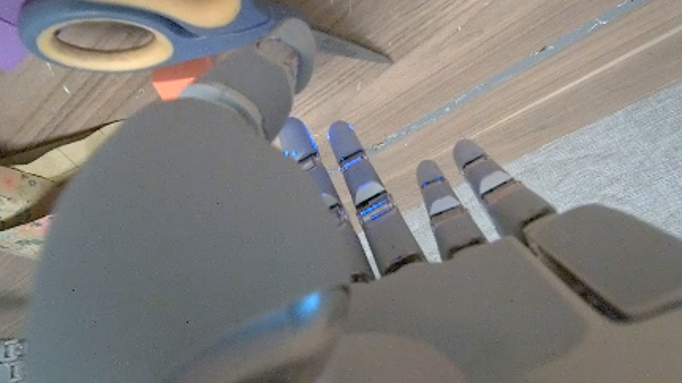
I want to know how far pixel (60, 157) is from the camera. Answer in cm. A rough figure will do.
24 cm
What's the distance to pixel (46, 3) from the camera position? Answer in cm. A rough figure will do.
13 cm
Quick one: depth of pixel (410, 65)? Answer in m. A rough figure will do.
0.27 m
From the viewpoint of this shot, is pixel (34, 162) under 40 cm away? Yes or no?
Yes
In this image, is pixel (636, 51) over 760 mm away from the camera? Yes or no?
No
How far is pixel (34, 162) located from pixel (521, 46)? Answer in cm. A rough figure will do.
36 cm
